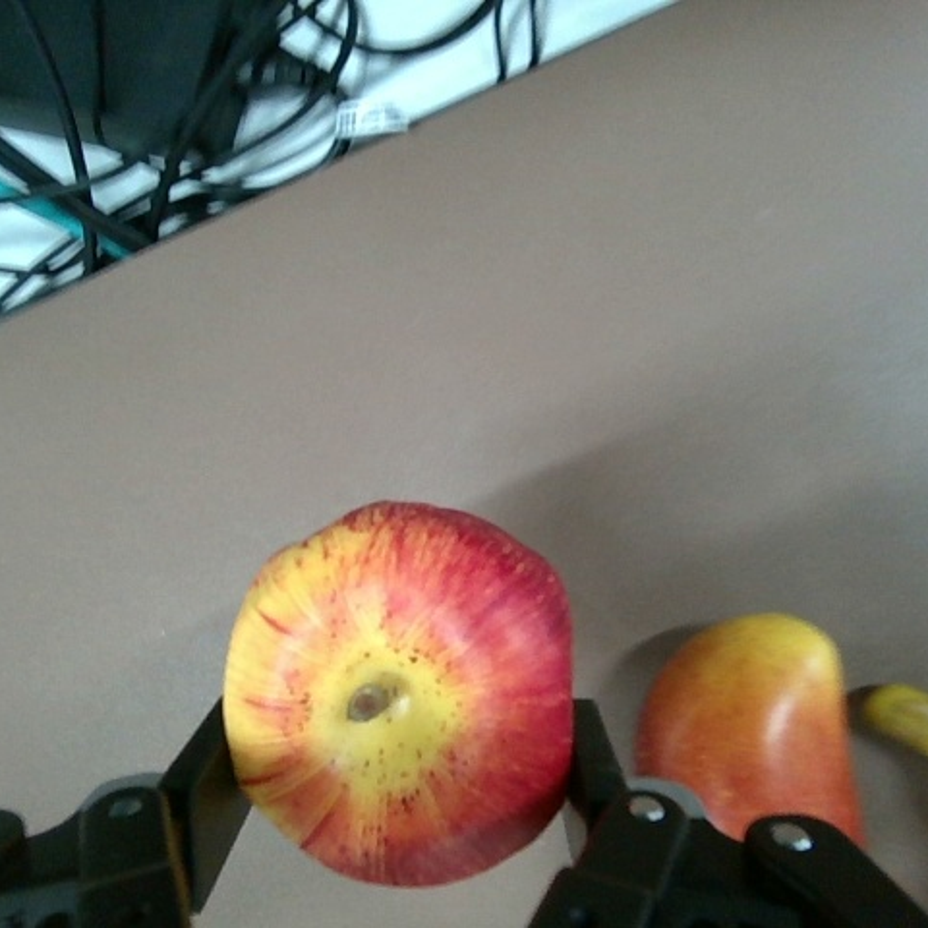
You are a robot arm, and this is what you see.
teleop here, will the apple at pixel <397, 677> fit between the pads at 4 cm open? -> no
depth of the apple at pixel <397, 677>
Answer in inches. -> 4.9 in
